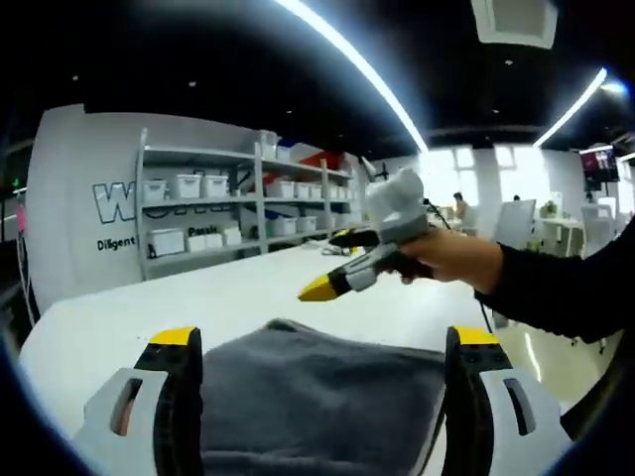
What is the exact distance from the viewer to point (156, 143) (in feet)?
6.135

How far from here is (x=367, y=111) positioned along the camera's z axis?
10.559ft

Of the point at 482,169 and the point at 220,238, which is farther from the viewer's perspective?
the point at 482,169

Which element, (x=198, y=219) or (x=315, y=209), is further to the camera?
(x=315, y=209)

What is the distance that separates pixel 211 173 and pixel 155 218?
102.5 cm

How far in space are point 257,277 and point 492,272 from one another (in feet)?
2.510

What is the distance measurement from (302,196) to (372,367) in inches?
125.63

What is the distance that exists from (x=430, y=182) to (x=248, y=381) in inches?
236.92

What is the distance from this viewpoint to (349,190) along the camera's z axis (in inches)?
174.91

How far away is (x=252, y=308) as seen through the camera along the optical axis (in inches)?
19.45

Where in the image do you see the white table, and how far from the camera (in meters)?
(197, 301), 0.528 meters

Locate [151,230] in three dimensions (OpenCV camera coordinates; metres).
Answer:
(-2.003, -0.085, 1.913)

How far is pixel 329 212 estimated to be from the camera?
147.18 inches

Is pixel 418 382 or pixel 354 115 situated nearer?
pixel 418 382

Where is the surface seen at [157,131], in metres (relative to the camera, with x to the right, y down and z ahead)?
(-2.101, -1.366, 1.848)

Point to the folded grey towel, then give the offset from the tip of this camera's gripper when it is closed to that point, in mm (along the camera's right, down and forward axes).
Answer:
(317, 398), offset (-1, 133, 67)

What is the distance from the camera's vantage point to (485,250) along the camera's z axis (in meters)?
0.198

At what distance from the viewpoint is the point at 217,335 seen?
1.170 feet

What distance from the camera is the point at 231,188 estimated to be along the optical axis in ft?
9.354
